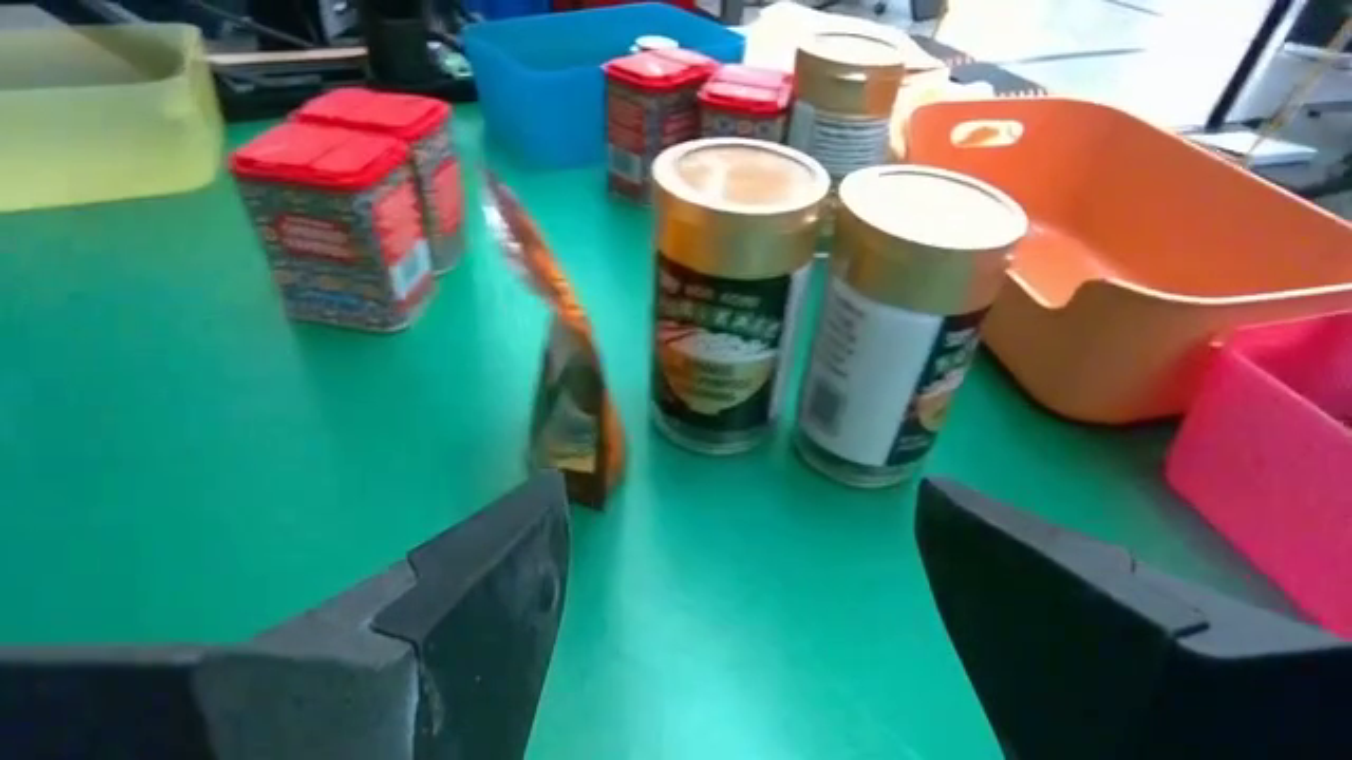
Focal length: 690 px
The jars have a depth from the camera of 22 cm.
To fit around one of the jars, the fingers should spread 5 cm.
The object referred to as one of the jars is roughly 12 cm long.
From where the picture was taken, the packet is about 22 cm away.
